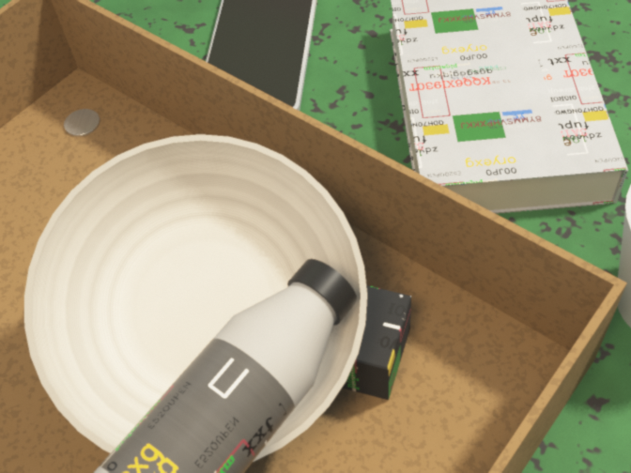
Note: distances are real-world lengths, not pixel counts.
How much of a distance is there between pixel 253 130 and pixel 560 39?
208 millimetres

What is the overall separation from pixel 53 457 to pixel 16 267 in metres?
0.126

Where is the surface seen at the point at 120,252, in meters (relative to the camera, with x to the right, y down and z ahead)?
(-0.096, 0.008, 0.419)

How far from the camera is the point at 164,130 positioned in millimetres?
555

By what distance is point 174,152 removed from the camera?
15.99 inches

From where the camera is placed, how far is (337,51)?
0.593m

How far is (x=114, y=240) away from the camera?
1.366ft

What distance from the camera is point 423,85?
523 mm

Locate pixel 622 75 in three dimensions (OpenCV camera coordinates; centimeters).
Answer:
(20.5, -10.7, 56.0)

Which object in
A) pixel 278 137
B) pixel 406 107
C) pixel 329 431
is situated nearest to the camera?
pixel 329 431

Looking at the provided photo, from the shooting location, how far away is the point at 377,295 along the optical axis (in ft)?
1.403

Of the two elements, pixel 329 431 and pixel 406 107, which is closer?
pixel 329 431

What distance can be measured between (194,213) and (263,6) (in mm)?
246

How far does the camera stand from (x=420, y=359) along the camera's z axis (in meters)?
0.444

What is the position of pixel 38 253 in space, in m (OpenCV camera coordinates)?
(-0.127, 0.008, 0.389)

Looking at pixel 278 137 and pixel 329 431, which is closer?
pixel 329 431

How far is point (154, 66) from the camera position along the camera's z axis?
20.49 inches

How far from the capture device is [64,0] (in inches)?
21.16

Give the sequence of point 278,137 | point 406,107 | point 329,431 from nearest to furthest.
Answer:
1. point 329,431
2. point 278,137
3. point 406,107

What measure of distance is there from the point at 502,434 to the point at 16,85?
14.94 inches

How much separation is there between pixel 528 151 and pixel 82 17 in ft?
0.952

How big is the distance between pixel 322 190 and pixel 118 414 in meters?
0.140
